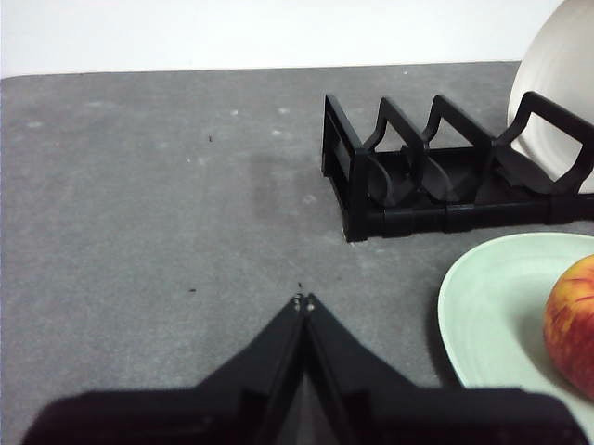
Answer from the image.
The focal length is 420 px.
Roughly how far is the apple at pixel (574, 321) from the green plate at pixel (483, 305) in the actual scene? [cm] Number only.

6.8

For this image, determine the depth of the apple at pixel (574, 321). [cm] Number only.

20.5

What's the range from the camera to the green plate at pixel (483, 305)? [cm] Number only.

27.1

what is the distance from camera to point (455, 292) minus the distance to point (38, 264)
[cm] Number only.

-4.4

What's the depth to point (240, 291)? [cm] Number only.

28.7

